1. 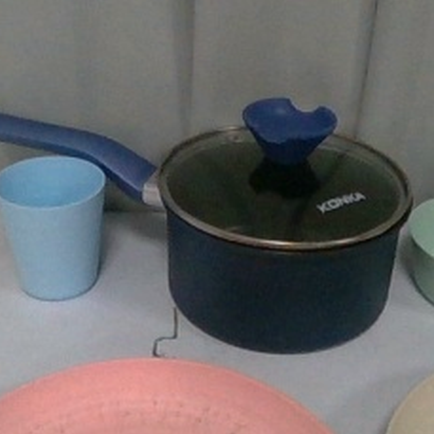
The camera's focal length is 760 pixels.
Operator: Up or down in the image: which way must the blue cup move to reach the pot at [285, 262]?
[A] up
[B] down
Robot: [B] down
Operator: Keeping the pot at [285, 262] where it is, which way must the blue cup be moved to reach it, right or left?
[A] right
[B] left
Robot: [A] right
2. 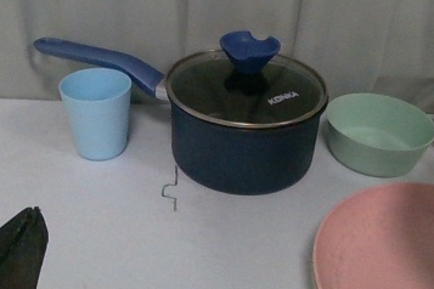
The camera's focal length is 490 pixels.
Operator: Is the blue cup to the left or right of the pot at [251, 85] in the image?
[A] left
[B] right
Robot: [A] left
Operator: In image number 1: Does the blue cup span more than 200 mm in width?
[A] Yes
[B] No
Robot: [B] No
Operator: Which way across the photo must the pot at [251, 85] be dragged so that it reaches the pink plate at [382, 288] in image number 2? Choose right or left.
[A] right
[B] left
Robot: [A] right
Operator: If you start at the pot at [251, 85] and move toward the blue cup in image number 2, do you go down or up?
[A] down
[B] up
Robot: [A] down
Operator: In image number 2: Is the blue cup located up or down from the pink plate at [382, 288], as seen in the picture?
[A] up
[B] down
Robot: [A] up
